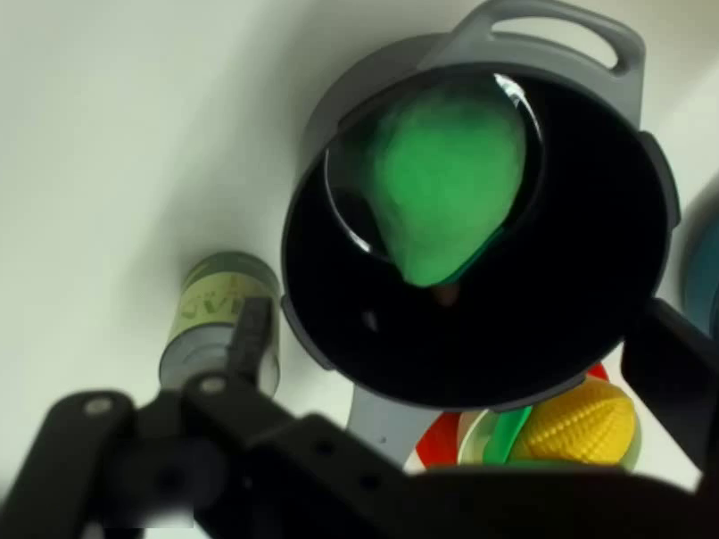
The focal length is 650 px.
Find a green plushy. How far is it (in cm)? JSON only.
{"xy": [449, 141], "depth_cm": 19.2}
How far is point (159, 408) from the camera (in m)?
0.117
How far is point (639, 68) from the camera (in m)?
0.171
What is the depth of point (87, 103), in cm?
24.9
